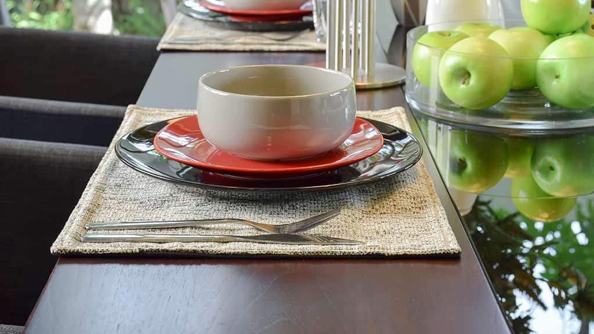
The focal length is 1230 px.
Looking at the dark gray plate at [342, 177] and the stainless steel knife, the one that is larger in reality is the dark gray plate.
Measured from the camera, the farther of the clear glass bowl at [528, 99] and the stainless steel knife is the clear glass bowl.
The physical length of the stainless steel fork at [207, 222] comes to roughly 206 mm.
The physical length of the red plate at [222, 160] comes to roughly 196 mm.
